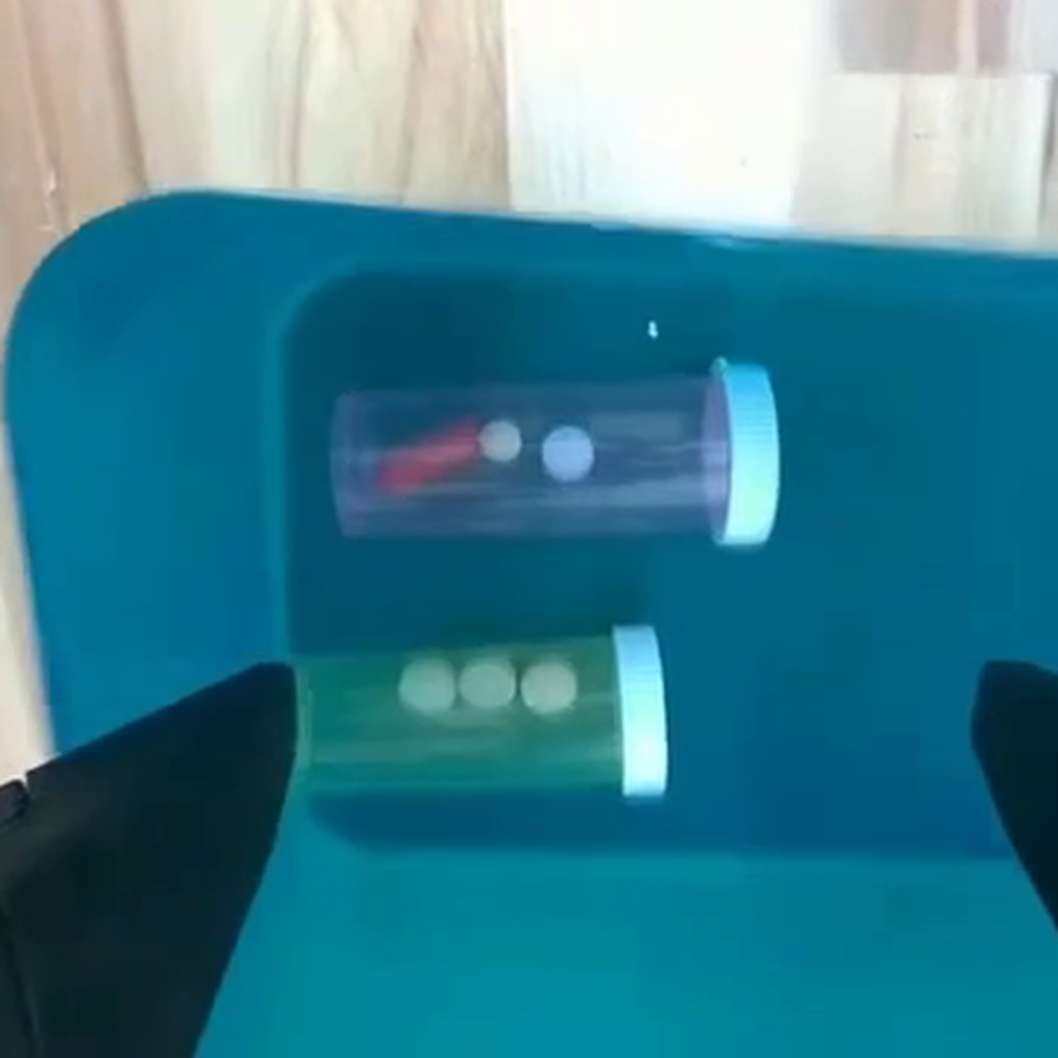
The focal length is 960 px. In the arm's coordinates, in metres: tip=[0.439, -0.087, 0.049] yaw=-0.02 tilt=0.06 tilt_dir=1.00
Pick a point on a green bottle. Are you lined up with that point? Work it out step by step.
Green bottle: at (515, 715)
Going straight down, the gripper lands at: (598, 545)
Gap right in the image ≈ -0.015 m
Gap up in the image ≈ -0.023 m
Image right, in the arm's axes = (cos(yaw), sin(yaw)) = (cos(-0.02), sin(-0.02)) = (1.000, -0.020)
Image up, in the arm's axes = (-sin(yaw), cos(yaw)) = (0.020, 1.000)
Move = gap right × image right + gap up × image up = -0.015 × (1.000, -0.020) + (-0.023) × (0.020, 1.000) = (-0.015, -0.023) m
Goal = tip + move = (0.439, -0.087) + (-0.015, -0.023) = (0.424, -0.110) m
Length of the move = √((-0.015)² + (-0.023)²) = 0.027 m
Lined up (within 0.02 m)? 0.027 ≥ 0.02, so no
